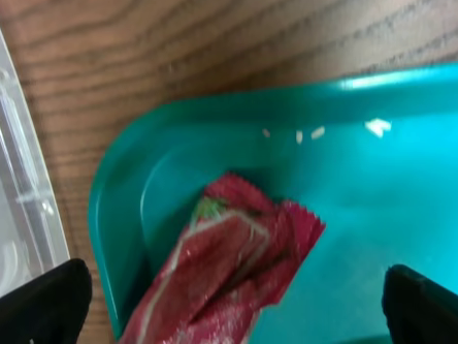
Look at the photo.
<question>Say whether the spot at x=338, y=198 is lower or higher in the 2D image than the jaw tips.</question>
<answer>Higher</answer>
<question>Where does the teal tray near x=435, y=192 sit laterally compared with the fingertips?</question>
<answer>Right 6.9 cm</answer>
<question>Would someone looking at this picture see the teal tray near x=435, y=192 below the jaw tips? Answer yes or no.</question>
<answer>No</answer>
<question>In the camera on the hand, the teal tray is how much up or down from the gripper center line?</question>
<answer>Up 1.2 cm</answer>
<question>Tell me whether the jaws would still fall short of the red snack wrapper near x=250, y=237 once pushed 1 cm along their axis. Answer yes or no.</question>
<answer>Yes</answer>
